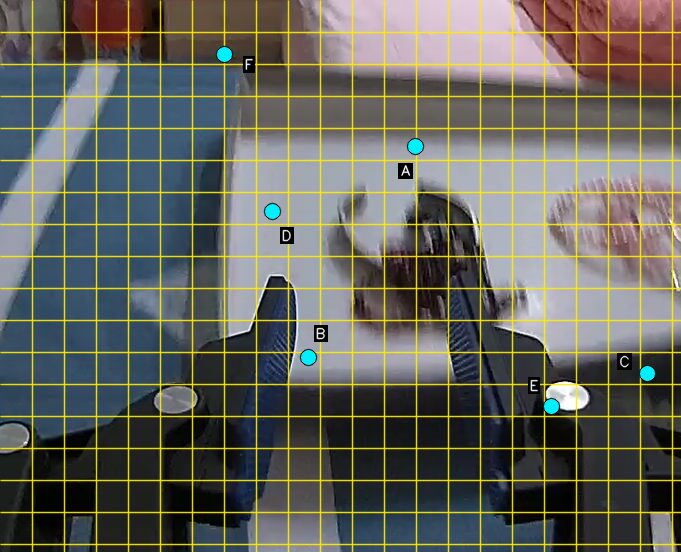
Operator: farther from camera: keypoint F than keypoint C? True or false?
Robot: True
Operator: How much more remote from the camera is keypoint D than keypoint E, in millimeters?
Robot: 199
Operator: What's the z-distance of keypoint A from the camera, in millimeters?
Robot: 328
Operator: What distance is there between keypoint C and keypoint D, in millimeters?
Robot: 188
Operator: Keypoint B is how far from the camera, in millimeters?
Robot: 219
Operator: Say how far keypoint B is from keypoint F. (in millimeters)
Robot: 1932
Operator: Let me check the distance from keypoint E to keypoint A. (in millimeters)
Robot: 268
